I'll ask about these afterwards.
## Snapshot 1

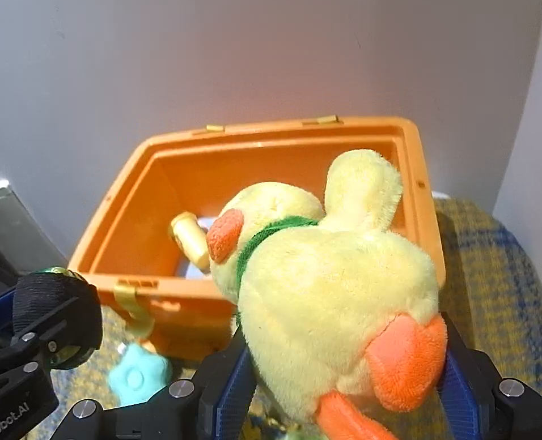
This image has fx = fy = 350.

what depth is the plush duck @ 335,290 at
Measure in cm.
8.5 centimetres
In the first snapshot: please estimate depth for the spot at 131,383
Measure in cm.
31.0 centimetres
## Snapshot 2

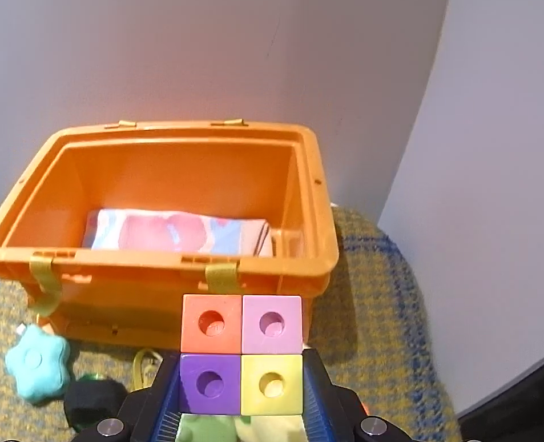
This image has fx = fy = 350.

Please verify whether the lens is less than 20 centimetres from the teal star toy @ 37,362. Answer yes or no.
No
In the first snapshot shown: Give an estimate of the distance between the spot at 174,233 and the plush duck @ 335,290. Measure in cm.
35.0 centimetres
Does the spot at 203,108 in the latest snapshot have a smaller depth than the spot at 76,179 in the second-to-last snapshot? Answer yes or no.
Yes
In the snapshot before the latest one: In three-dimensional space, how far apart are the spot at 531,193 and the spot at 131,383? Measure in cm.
51.3 centimetres
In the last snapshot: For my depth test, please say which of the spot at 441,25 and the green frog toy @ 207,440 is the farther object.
The spot at 441,25
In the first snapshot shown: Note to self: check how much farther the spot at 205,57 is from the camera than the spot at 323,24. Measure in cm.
5.6 centimetres
